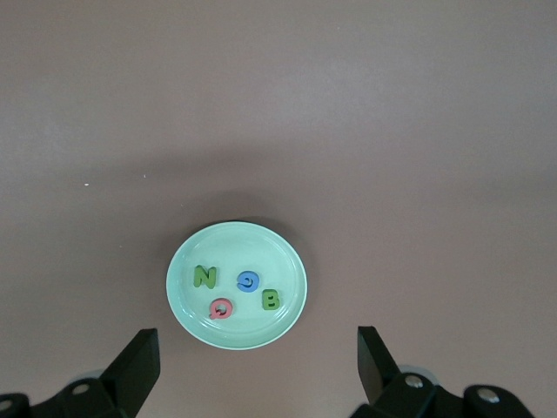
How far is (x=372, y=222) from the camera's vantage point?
0.481 m

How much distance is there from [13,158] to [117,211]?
150 millimetres

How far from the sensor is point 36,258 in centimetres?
48.4

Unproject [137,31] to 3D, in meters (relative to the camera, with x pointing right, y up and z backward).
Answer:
(-0.178, 0.223, -0.417)

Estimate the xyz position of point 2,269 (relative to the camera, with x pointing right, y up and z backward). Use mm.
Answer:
(-407, -87, -488)

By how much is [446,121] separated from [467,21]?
12.3cm

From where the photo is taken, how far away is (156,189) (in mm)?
464

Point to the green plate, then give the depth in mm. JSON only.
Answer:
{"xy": [261, 249], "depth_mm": 483}

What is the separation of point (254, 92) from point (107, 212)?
0.864 ft

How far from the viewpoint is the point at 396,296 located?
20.07 inches

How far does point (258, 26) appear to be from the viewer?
1.372 ft

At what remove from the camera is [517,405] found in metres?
0.091

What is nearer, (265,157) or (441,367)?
(265,157)

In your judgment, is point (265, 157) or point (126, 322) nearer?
point (265, 157)

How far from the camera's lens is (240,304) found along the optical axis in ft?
1.649

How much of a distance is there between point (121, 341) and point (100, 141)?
0.305 meters

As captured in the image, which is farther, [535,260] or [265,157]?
[535,260]

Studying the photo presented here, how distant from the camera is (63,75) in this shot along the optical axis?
0.427 metres
